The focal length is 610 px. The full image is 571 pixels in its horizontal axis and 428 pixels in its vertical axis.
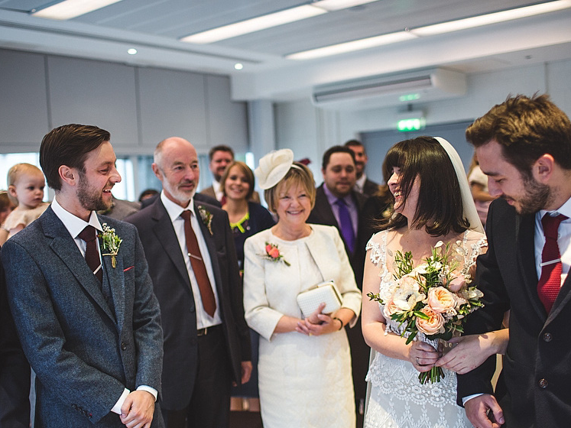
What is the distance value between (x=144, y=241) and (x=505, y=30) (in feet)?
17.4

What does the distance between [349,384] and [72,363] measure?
5.31ft

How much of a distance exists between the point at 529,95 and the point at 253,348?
207 inches

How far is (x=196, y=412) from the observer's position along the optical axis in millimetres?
3140

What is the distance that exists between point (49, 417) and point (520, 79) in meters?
7.30

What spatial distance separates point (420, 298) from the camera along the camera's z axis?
1965mm

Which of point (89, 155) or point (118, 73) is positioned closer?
point (89, 155)

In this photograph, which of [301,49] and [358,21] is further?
[301,49]

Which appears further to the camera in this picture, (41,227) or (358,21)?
(358,21)

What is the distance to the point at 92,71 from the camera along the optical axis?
26.0 ft

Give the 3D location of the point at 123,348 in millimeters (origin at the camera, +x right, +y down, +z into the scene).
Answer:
(-600, 496, 2253)

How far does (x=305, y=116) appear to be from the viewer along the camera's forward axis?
32.3 feet

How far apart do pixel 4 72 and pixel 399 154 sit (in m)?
6.15

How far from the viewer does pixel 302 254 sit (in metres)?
3.28

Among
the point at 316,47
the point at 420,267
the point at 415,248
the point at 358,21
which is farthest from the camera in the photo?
the point at 316,47

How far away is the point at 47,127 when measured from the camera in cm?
750

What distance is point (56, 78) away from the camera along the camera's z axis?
24.9 ft

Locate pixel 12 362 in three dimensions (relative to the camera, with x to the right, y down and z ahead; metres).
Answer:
(-1.00, 0.54, 2.22)

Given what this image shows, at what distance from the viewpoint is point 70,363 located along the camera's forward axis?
6.85 ft

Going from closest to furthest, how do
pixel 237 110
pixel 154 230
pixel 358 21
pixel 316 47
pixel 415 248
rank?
pixel 415 248 < pixel 154 230 < pixel 358 21 < pixel 316 47 < pixel 237 110

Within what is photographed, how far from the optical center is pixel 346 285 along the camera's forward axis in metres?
3.37

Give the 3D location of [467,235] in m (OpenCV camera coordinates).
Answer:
(0.70, 0.08, 2.36)

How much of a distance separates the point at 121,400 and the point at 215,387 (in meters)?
1.06
